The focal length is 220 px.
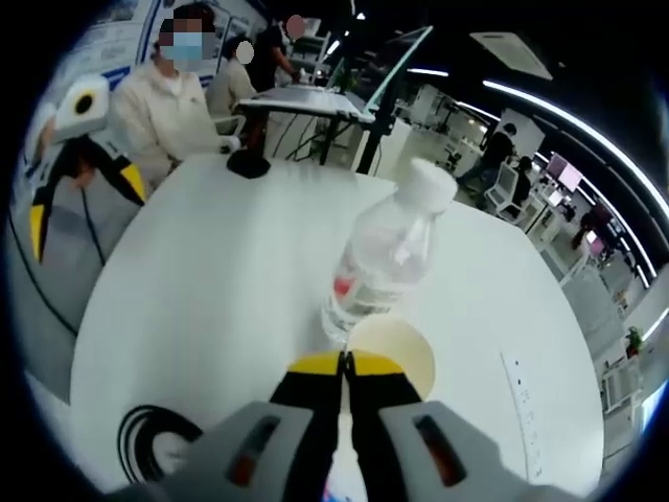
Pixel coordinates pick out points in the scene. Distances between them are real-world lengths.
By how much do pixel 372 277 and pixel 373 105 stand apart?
0.36 m

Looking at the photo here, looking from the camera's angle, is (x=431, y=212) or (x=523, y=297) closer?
(x=431, y=212)

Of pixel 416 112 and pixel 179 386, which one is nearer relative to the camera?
pixel 179 386

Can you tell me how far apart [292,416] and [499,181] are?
3025mm

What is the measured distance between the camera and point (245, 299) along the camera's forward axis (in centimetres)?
21.1

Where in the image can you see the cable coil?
(157,440)

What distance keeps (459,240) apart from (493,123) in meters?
5.06

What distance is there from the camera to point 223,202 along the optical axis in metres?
0.30

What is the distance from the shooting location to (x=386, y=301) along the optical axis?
0.15m

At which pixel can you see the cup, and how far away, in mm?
(402, 354), 139 mm

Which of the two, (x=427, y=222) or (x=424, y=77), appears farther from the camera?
(x=424, y=77)

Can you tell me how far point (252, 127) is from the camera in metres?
1.42

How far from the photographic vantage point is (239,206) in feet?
1.00

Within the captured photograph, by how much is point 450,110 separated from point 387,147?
3.83 m

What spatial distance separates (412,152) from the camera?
3779 mm

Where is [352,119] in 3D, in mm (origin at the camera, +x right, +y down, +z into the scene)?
(17, -257, 362)

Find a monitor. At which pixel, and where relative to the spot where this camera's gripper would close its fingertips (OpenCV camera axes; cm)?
(399, 71), offset (9.6, -40.6, 17.3)

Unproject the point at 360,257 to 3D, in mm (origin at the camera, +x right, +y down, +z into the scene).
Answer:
(10, 2, 141)

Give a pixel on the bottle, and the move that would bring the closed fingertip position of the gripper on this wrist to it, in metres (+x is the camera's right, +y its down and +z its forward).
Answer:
(378,265), offset (0.010, -0.049, 0.006)

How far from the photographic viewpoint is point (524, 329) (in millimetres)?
301

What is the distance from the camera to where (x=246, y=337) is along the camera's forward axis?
184 millimetres
